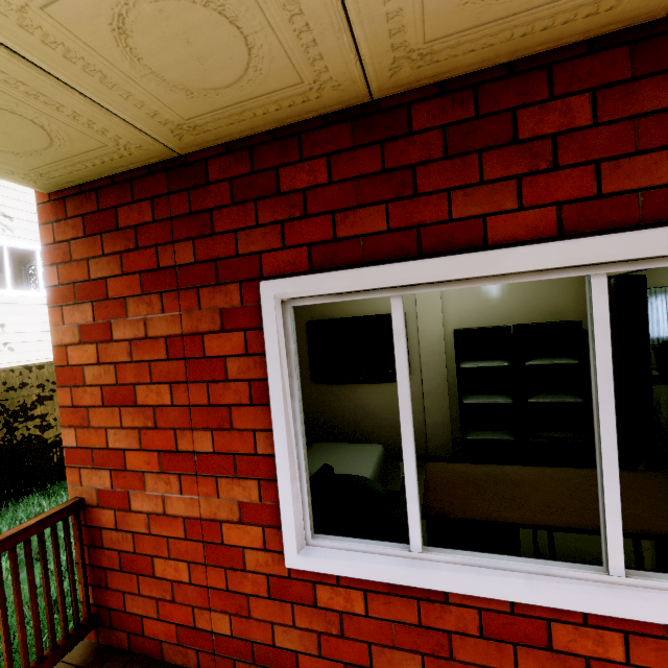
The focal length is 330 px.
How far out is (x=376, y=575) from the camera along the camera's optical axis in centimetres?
150

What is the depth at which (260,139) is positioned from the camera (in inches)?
62.4

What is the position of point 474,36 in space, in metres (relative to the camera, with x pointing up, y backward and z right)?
(1.01, -1.13, 0.48)

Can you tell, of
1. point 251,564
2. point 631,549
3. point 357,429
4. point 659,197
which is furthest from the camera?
point 357,429

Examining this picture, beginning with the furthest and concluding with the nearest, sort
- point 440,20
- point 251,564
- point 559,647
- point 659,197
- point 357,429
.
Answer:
point 357,429
point 251,564
point 559,647
point 659,197
point 440,20

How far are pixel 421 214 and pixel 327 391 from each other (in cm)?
354

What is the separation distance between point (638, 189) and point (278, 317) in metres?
1.46

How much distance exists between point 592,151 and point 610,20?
0.40m

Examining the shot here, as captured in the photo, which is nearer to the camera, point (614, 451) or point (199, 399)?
point (614, 451)

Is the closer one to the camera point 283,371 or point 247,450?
point 283,371

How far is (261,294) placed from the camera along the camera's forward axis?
1598mm

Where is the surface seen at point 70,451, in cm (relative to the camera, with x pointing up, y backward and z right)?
(-73, -208, -164)

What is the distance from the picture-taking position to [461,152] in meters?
1.33

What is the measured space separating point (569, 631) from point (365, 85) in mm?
2299

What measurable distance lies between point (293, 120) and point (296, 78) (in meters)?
0.26

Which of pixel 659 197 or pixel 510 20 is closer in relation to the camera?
pixel 510 20

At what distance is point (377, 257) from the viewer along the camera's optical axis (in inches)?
57.2

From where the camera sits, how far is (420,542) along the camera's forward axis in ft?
4.84

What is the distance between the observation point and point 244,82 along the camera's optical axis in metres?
1.26

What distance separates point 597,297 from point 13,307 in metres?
11.8

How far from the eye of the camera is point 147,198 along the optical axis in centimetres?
180

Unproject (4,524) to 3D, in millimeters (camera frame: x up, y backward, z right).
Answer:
(-2705, -4742, -4676)

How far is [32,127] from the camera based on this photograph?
1408 mm
